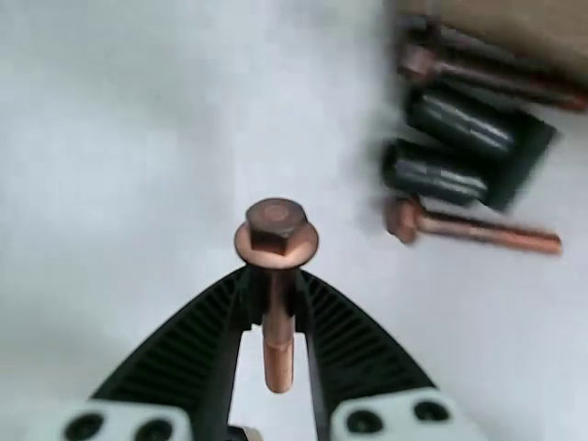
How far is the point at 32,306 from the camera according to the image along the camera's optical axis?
0.661ft

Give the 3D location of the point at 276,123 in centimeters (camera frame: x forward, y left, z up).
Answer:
(16.5, 0.7, 3.8)

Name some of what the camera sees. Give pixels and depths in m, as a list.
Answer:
- copper bolt (275, 242): 0.104 m

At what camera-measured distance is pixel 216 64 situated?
15.6cm

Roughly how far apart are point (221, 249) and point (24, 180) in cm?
8.7

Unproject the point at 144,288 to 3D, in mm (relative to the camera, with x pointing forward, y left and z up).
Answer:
(196, 71, -32)

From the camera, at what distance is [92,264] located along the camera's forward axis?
0.628ft

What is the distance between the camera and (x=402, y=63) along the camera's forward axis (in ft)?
0.460

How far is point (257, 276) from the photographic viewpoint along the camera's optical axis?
11.8 cm

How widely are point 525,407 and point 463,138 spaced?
0.163 m

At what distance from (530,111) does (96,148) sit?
17.3 centimetres

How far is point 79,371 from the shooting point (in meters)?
0.218

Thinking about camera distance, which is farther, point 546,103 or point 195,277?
point 195,277

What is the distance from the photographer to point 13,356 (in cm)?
21.5

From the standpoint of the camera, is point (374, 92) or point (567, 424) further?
point (567, 424)

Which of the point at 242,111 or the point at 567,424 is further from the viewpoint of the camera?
the point at 567,424

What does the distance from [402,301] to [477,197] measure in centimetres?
6.4

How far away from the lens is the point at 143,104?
6.40 inches
